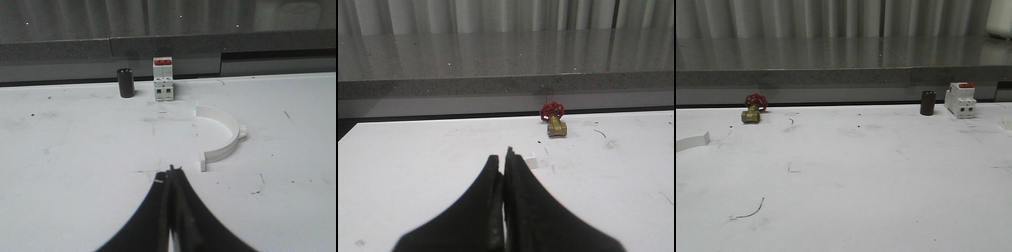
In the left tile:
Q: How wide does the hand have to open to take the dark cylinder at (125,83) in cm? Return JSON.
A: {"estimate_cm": 2.8}
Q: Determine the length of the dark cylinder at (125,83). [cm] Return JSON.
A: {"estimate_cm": 5.6}
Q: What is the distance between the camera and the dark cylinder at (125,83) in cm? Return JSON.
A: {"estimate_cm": 48.7}
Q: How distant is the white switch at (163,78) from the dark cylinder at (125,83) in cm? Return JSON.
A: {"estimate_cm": 7.5}
